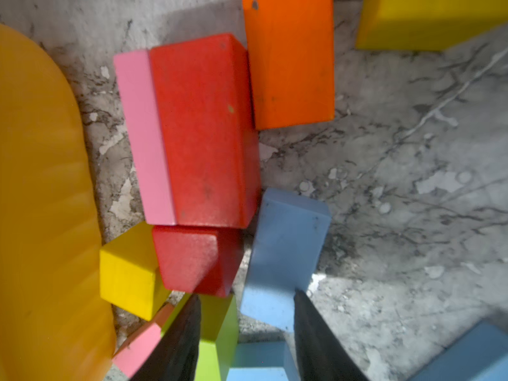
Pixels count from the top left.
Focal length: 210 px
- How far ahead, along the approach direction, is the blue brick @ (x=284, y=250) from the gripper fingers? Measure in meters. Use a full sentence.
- The blue brick @ (x=284, y=250) lies ahead of the gripper tips, along the gripper axis, by 0.008 meters.
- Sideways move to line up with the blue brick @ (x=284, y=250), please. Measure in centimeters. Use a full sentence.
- The side-to-side move that centers the gripper on the blue brick @ (x=284, y=250) is 1.5 centimeters to the right.
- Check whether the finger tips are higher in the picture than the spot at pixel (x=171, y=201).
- No.
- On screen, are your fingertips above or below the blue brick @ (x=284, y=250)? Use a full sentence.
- In the image, the fingertips are below the blue brick @ (x=284, y=250).
